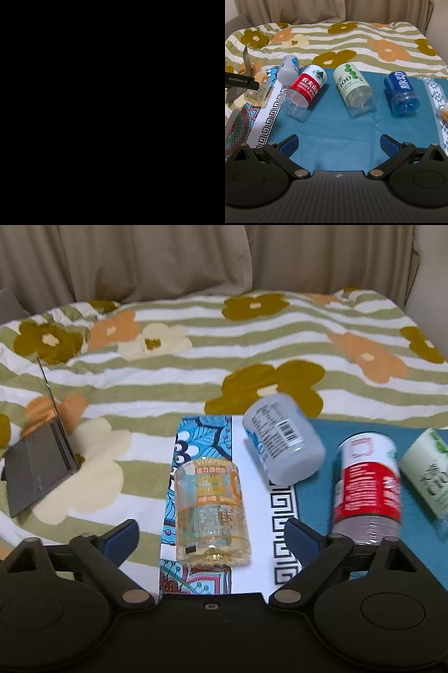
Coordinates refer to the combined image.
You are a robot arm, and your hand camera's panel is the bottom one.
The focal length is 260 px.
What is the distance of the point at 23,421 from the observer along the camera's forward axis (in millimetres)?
580

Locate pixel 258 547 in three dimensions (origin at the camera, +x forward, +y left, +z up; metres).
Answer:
(0.200, -0.029, -0.081)

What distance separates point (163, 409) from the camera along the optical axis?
56.4 cm

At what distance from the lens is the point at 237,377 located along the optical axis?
0.60 metres

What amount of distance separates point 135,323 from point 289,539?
92.9 cm

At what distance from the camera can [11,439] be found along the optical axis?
0.56 meters

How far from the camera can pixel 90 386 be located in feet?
2.15

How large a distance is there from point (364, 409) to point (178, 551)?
0.50 meters

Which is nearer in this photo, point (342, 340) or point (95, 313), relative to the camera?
point (342, 340)

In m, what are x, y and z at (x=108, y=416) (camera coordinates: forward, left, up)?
(0.573, 0.277, 0.081)

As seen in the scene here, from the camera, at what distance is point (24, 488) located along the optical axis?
1.496 ft

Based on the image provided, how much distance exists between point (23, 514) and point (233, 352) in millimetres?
660

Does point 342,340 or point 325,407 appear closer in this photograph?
point 325,407

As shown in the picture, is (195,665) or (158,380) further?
(158,380)

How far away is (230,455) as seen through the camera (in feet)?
0.86

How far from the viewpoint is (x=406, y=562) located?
7.2 cm

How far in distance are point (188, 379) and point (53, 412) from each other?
400mm
